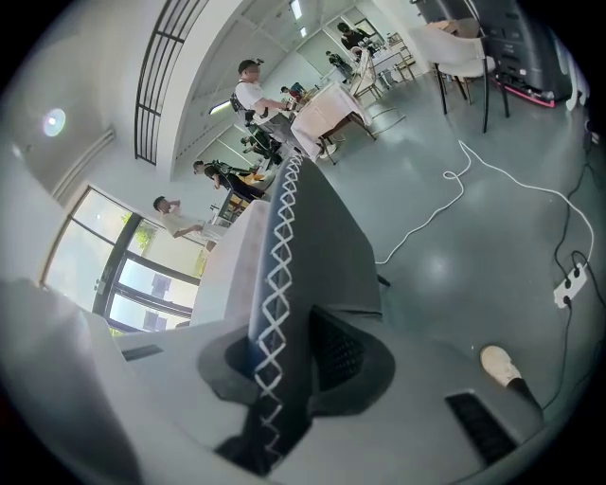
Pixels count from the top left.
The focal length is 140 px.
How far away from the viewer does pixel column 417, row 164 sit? 2.7 ft
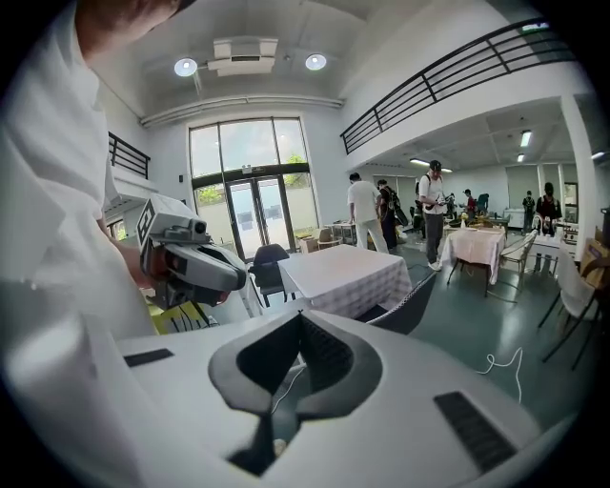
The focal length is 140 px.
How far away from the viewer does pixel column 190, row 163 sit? 10.8 ft
